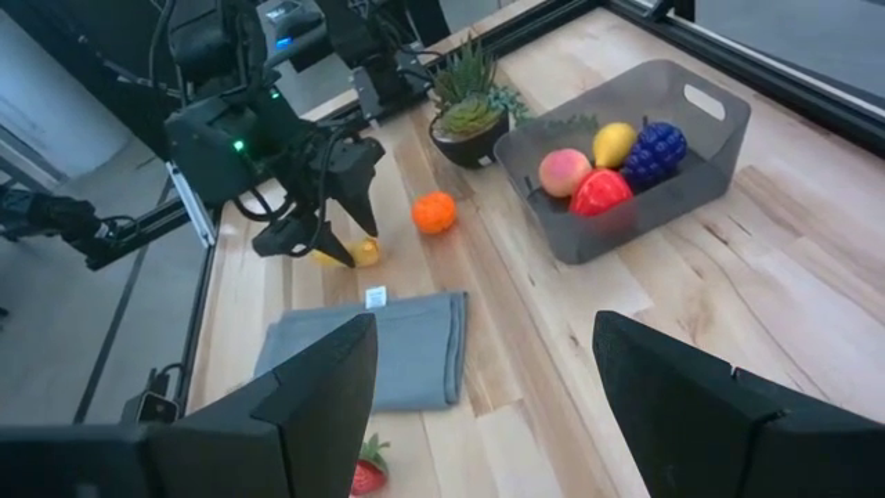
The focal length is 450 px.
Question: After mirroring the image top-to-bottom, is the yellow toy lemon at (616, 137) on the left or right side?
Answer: right

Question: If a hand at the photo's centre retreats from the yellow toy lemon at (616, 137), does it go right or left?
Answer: left

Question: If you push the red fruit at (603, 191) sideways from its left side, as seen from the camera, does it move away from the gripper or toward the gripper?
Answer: away from the gripper

